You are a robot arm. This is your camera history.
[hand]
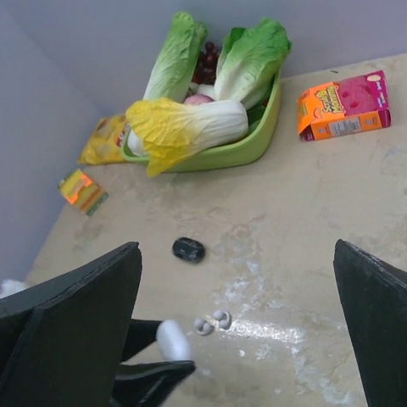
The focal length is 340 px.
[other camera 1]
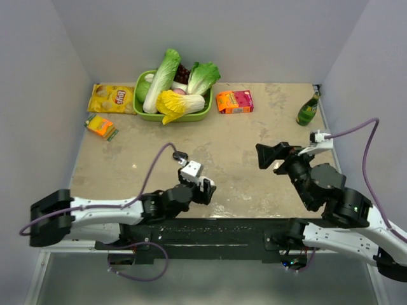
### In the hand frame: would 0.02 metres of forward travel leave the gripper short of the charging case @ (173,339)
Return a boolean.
True

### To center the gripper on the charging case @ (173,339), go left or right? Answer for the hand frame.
From what I can see, left.

